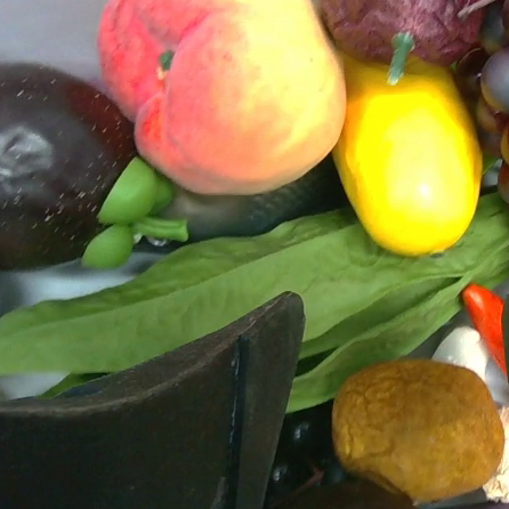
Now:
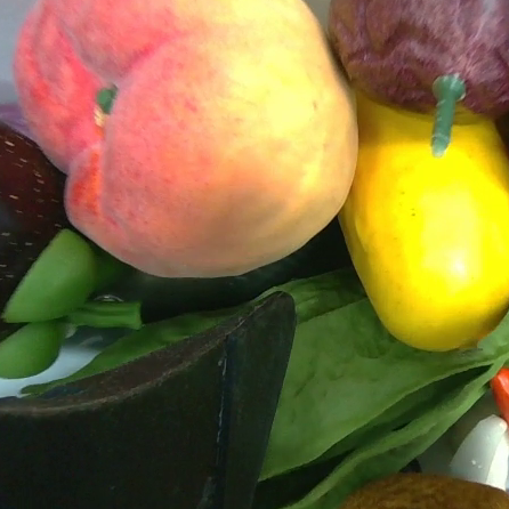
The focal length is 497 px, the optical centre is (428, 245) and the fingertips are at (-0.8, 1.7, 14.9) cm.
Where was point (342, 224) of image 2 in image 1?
[336, 159]
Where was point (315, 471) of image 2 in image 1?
[320, 352]
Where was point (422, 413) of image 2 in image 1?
[405, 310]
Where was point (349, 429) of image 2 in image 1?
[345, 315]
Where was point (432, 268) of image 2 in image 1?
[404, 187]
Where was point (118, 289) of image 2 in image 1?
[171, 205]
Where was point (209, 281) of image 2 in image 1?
[238, 202]
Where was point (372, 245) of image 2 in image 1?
[359, 172]
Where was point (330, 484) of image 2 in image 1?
[332, 364]
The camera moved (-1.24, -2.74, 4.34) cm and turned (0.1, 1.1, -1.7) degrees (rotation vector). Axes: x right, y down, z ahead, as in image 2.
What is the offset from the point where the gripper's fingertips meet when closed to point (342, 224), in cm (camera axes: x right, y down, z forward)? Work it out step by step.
In image 1: (336, 159)
Lens distortion: small
With the camera's turn undone = (336, 159) rotated by (-0.1, -1.1, 1.7) degrees = (329, 157)
Disparity in y = 157 − 224 = -67 px
Pixels from centre = 157 − 245 = -88 px
Depth = (focal length × move down − pixels from centre × move ahead) ÷ disparity = (497 × (-2.74) − (-88) × 4.34) ÷ (-67) = (-1361.78 − (-381.92)) ÷ (-67) = -979.86 ÷ (-67) = 14.6 cm
Right of the camera = (x − centre x) × depth ÷ focal length = (342 − 428) × 14.6 ÷ 497 = -2.5 cm
Down from the camera = (y − centre y) × depth ÷ focal length = (224 − 245) × 14.6 ÷ 497 = -0.6 cm
From the fingertips = (right, down, depth) − fingertips = (-2.5, -0.6, 14.6) − (-0.8, 1.7, 14.9) = (-1.7, -2.3, -0.3) cm
If I closed now, would that point be between the fingertips? no
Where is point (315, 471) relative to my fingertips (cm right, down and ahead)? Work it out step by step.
In image 1: (320, 352)
Lens distortion: small
With the camera's turn undone = (320, 352) rotated by (-0.1, -1.1, 1.7) degrees = (307, 350)
Disparity in y = 350 − 471 = -121 px
Pixels from centre = 350 − 245 = 105 px
Depth = (focal length × move down − pixels from centre × move ahead) ÷ disparity = (497 × (-2.74) − 105 × 4.34) ÷ (-121) = (-1361.78 − 455.7) ÷ (-121) = -1817.48 ÷ (-121) = 15.0 cm
Right of the camera = (x − centre x) × depth ÷ focal length = (315 − 428) × 15.0 ÷ 497 = -3.4 cm
Down from the camera = (y − centre y) × depth ÷ focal length = (471 − 245) × 15.0 ÷ 497 = 6.8 cm
From the fingertips = (right, down, depth) − fingertips = (-3.4, 6.8, 15.0) − (-0.8, 1.7, 14.9) = (-2.6, 5.1, 0.1) cm
If I closed now, would that point be between the fingertips? no
